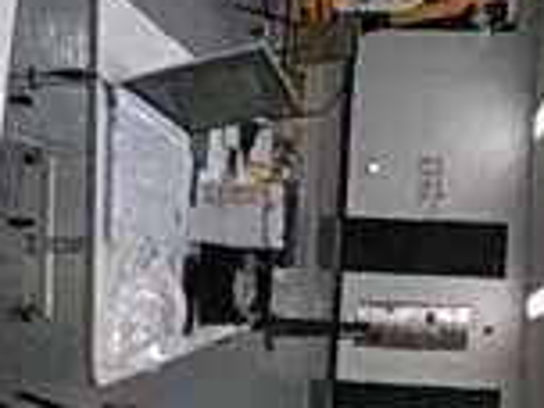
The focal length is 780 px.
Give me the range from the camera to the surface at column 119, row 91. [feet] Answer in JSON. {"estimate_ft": 4.0}
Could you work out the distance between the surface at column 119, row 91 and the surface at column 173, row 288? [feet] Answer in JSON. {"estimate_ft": 1.3}
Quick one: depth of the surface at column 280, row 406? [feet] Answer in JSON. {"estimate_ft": 24.5}
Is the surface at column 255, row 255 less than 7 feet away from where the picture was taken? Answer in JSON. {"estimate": true}
